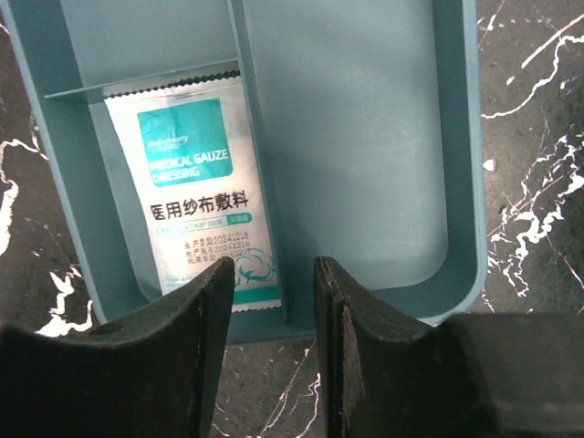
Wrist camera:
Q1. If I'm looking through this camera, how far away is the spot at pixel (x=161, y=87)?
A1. About 14.7 cm from the camera.

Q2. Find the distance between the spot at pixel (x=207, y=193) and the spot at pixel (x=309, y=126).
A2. Around 5.2 cm, point to point.

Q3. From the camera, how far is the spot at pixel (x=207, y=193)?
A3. Depth: 15.6 cm.

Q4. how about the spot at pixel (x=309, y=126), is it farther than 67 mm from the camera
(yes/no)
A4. yes

